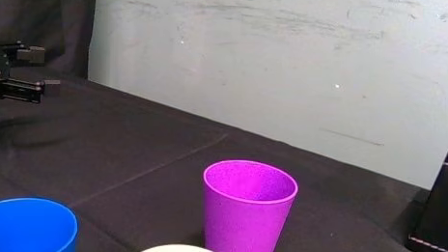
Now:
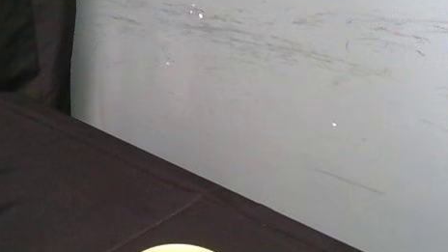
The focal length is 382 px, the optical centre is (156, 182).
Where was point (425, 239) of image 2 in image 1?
[419, 183]
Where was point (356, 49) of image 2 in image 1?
[356, 17]
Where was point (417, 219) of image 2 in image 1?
[412, 165]
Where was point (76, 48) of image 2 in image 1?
[93, 34]
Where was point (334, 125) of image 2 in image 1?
[337, 86]
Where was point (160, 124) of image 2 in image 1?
[174, 99]
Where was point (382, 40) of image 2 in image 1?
[379, 6]
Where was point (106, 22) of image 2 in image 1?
[123, 7]
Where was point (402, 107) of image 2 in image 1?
[397, 65]
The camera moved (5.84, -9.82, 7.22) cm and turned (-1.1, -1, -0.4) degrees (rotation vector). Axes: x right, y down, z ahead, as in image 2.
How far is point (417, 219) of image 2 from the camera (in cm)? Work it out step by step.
In image 1: (412, 165)
Lens distortion: small
Without the rotation = (412, 165) rotated by (1.1, 1, 0.4) degrees = (422, 159)
Shift in y = 159 - 219 = -60 px
Pixels from centre = 159 - 182 = -23 px
Depth = (focal length * move down - pixels from centre * move ahead) / shift = (382 * (-9.82) - (-23) * 7.22) / (-60) = (-3751.24 - (-166.06)) / (-60) = -3585.18 / (-60) = 59.8 cm
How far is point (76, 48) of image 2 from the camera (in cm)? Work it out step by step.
In image 1: (93, 34)
Lens distortion: small
Without the rotation = (93, 34) rotated by (1.1, 1, 0.4) degrees = (100, 25)
Shift in x = 100 - 76 = 24 px
Pixels from centre = 100 - 156 = -56 px
Depth = (focal length * move right - pixels from centre * move ahead) / shift = (382 * 5.84 - (-56) * 7.22) / 24 = (2230.88 - (-404.32)) / 24 = 2635.2 / 24 = 109.8 cm
